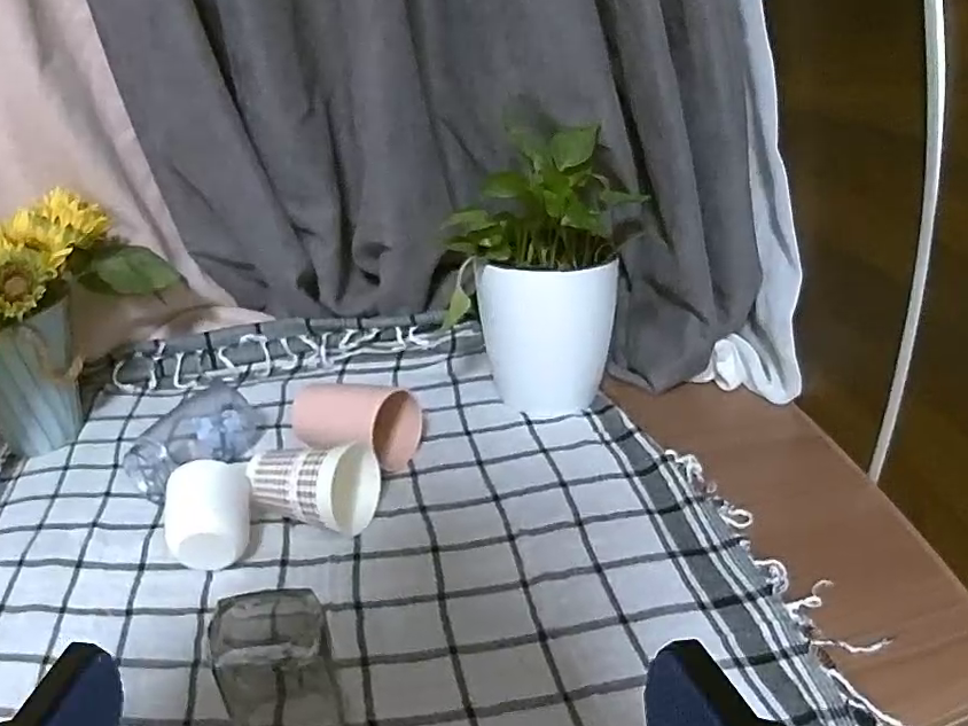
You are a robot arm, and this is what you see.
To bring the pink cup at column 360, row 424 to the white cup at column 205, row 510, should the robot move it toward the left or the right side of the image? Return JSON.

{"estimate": "left"}

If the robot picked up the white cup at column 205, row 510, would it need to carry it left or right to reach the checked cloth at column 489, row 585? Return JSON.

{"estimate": "right"}

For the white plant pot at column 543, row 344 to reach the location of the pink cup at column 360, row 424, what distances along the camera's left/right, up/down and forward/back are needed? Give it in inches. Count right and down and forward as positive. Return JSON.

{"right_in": -6.5, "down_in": 3.0, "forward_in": -1.5}

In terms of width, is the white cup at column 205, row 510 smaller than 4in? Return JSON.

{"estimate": true}

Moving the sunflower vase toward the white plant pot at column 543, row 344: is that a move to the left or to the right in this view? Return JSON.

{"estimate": "right"}

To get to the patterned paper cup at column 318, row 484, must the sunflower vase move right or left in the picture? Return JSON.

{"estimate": "right"}

